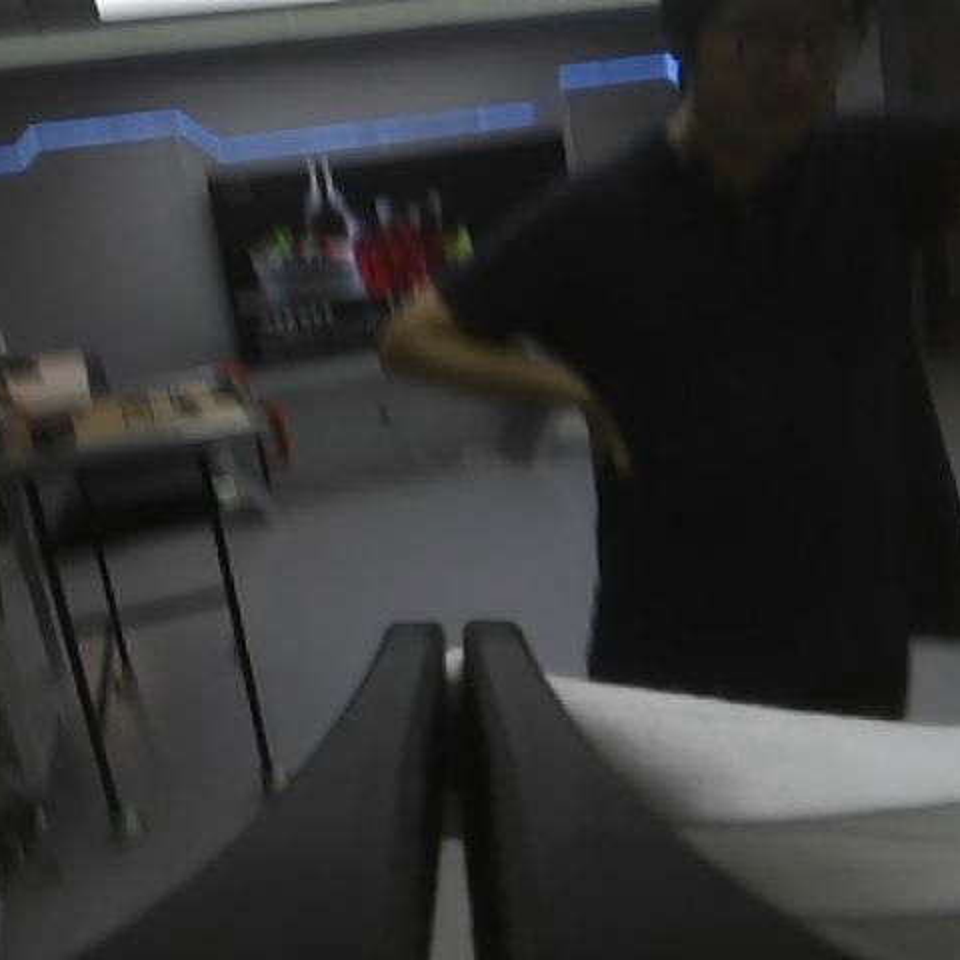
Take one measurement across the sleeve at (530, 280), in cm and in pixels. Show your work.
True span ≈ 14.5 cm
Edges: (469, 329), (585, 237)
Apparent span = √((585 − 469)² + (329 − 237)²) = 148 px
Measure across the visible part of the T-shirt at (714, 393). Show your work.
True span ≈ 46.5 cm
Edges: (711, 172), (718, 658)
Apparent span = √((718 − 711)² + (658 − 172)²) = 486 px
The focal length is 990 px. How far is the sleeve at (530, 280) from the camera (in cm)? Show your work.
Depth = focal length × true span ÷ apparent span = 990 × 14.5 ÷ 148 = 97.0 cm
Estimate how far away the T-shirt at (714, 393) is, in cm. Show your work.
Depth = focal length × true span ÷ apparent span = 990 × 46.5 ÷ 486 = 94.7 cm
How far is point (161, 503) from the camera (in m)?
2.570
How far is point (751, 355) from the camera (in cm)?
91.2
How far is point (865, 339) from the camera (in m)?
0.926
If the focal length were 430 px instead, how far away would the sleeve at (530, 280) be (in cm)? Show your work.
Depth = focal length × true span ÷ apparent span = 430 × 14.5 ÷ 148 = 42.1 cm
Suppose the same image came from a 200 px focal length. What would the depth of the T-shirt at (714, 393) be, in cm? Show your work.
Depth = focal length × true span ÷ apparent span = 200 × 46.5 ÷ 486 = 19.1 cm
